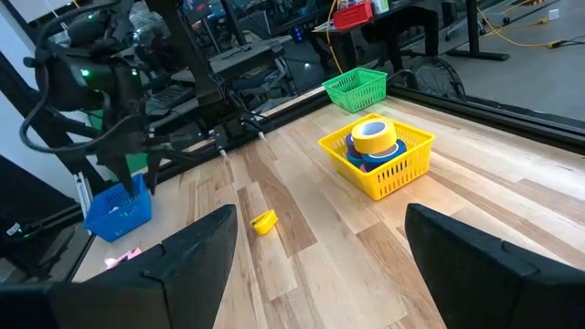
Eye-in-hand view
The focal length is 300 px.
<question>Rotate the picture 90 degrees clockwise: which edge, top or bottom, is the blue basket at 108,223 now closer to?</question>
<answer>top</answer>
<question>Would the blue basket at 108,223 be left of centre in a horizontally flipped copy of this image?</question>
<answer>no</answer>
